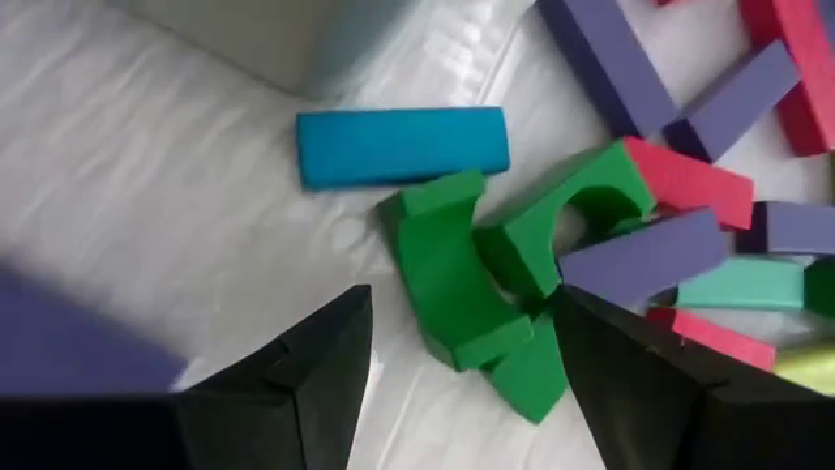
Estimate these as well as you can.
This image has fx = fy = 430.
If a curtain were drawn across the photo starting from the left edge, would the long green bar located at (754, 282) be hidden before the centre is?
no
Suppose the long green bar and the blue block located at (401, 145) trade spots. Would the long green bar then be the one farther right in the image?
no
In image coordinates where y increases downward, which object has the smaller y value: the green block located at (474, 327) or the blue block located at (401, 145)?
the blue block
